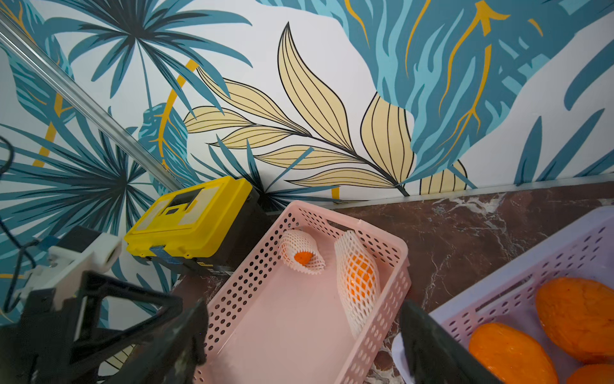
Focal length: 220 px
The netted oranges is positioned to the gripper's right.
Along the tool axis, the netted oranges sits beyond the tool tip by 0.155 metres.
